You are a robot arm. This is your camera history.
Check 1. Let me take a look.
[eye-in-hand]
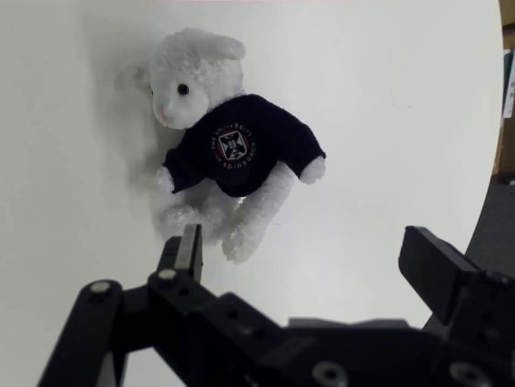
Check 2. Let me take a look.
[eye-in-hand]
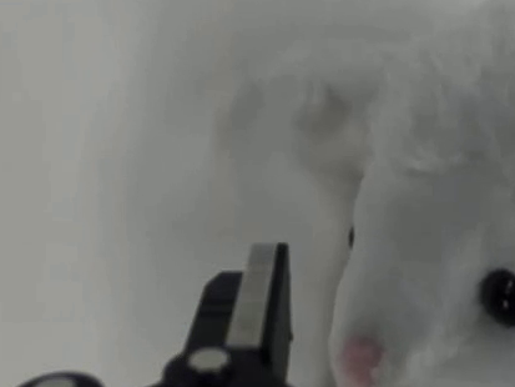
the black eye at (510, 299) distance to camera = 6.5 inches
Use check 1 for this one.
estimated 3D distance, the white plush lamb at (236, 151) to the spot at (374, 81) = 12.1 inches
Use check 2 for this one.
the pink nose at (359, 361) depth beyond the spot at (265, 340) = 2.0 inches
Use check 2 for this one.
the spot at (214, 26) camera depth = 9.8 inches
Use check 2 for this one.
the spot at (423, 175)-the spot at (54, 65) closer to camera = the spot at (423, 175)
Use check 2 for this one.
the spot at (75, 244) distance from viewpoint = 10.3 inches
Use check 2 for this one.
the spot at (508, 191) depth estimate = 6.4 inches
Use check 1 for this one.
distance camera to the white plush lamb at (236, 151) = 17.3 inches
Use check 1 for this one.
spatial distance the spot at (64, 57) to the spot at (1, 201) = 7.4 inches
